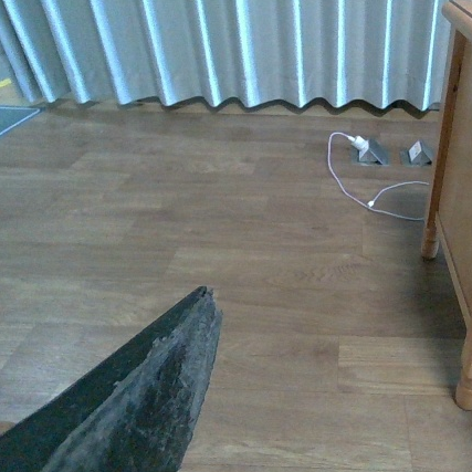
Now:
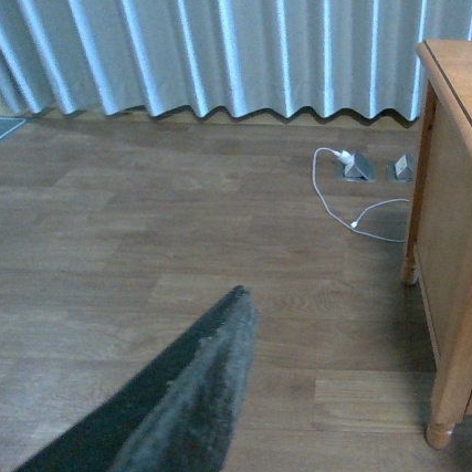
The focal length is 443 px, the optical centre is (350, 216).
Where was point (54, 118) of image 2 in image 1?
[68, 109]
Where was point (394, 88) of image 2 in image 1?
[406, 79]
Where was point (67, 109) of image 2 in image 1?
[82, 99]
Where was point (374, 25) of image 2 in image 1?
[387, 15]
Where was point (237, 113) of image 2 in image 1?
[249, 103]
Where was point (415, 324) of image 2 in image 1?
[436, 295]
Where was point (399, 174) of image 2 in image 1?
[413, 159]
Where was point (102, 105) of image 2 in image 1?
[116, 95]
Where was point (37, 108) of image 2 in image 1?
[51, 98]
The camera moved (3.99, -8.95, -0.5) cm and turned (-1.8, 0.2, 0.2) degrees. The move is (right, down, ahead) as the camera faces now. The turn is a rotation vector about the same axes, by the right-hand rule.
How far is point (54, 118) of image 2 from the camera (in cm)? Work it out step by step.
Match in image 1: (68, 109)
Lens distortion: small
Without the rotation = (68, 109) rotated by (1.8, -0.2, -0.2) degrees = (63, 95)
Shift in y = 95 - 118 = -23 px
Pixels from centre = 95 - 216 = -121 px
Depth = (focal length * move down - pixels from centre * move ahead) / shift = (443 * (-8.95) - (-121) * (-0.5)) / (-23) = (-3964.85 - 60.5) / (-23) = -4025.35 / (-23) = 175.0 cm
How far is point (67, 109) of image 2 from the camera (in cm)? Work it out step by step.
Match in image 1: (82, 99)
Lens distortion: small
Without the rotation = (82, 99) rotated by (1.8, -0.2, -0.2) degrees = (77, 85)
Shift in y = 85 - 109 = -24 px
Pixels from centre = 85 - 216 = -131 px
Depth = (focal length * move down - pixels from centre * move ahead) / shift = (443 * (-8.95) - (-131) * (-0.5)) / (-24) = (-3964.85 - 65.5) / (-24) = -4030.35 / (-24) = 167.9 cm
